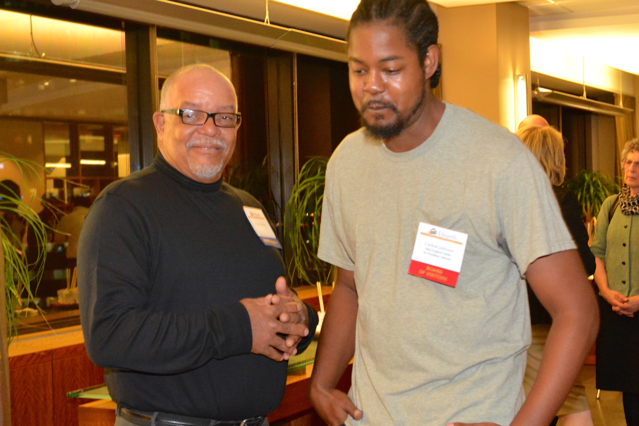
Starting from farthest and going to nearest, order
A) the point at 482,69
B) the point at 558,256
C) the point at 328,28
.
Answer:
the point at 482,69 → the point at 328,28 → the point at 558,256

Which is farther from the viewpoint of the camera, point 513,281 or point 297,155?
point 297,155

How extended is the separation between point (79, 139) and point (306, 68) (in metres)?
2.25

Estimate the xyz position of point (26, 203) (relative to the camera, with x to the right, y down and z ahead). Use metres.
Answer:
(-1.37, -0.04, 3.42)

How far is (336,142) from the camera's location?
19.4 ft

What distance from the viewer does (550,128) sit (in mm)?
3038

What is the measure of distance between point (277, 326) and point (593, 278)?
3357mm

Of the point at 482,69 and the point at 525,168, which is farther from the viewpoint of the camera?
the point at 482,69

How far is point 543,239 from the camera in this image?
1334 millimetres

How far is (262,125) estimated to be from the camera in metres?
5.35

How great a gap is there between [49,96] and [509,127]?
399 cm

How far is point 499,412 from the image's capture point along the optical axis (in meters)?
1.37

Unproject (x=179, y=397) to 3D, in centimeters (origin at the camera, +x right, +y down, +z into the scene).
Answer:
(-32, 43, 168)

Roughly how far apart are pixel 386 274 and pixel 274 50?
4.17 meters

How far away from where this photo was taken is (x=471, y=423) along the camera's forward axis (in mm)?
1352

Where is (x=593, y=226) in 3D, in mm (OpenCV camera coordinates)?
(2556, 130, 6975)

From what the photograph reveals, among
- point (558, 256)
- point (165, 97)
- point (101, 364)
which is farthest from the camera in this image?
point (165, 97)

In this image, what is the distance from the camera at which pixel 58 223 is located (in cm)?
382

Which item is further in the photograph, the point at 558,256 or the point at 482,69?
the point at 482,69

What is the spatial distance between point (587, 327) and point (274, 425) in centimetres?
359

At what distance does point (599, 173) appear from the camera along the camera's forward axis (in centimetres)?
812

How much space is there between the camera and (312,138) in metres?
5.70

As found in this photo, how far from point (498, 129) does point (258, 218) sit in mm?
767
